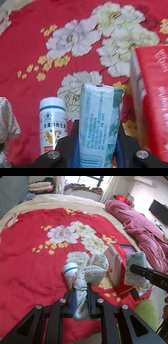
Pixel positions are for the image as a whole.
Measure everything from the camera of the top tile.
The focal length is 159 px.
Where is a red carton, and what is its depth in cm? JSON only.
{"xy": [167, 109], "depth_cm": 16.8}
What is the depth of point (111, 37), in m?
0.377
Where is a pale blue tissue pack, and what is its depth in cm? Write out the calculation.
Pixel: (98, 121)
Edge pixels: (78, 138), (116, 143)
Span in pixels = √((116 − 78)² + (143 − 138)²) = 38 px
Actual span ≈ 2.3 cm
Depth = focal length × actual span / span in pixels = 159 × 2.3 / 38 = 9.6 cm
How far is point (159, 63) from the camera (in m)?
0.204
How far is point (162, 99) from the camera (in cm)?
17.5
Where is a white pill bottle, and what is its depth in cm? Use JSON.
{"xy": [50, 121], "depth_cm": 24.2}
